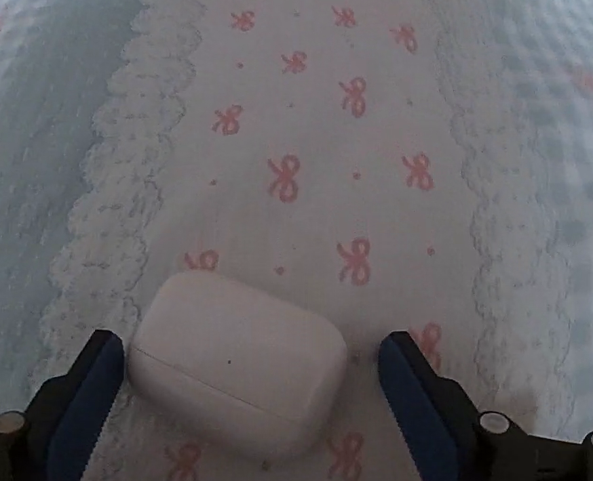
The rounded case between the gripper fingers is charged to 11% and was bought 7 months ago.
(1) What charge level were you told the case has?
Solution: 11%
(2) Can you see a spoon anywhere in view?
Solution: No, there is no spoon in view.
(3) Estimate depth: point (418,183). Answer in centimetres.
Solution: 13.9
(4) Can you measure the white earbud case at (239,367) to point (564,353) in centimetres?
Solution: 10.9
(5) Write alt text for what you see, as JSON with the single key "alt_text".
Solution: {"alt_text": "A rounded white case lies between two dark gripper fingers on a pale cloth printed with small pink bows."}
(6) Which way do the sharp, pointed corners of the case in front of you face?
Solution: Its corners are rounded, not sharp.
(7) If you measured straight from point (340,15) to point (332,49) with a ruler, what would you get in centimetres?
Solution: 2.5
